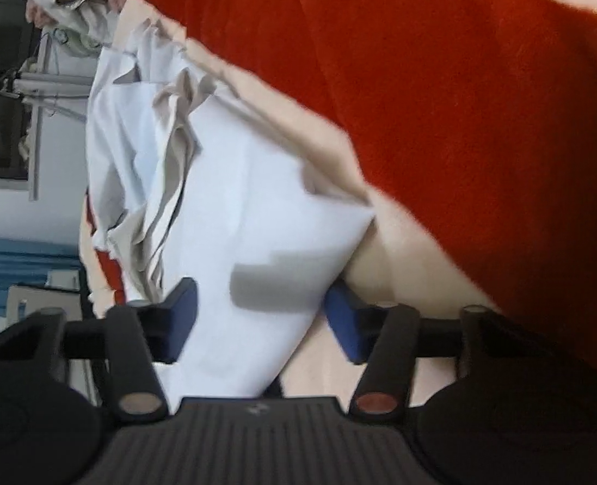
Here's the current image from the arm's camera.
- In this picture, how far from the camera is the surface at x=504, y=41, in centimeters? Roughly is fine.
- About 10 centimeters.
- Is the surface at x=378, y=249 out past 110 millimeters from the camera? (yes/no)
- yes
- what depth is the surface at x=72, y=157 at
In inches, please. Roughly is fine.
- 65 inches, roughly.
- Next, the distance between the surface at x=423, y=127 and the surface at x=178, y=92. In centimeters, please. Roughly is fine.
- That's roughly 17 centimeters.
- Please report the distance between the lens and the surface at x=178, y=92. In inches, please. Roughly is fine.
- Its depth is about 9 inches.
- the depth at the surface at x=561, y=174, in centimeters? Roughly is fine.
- That's 10 centimeters.
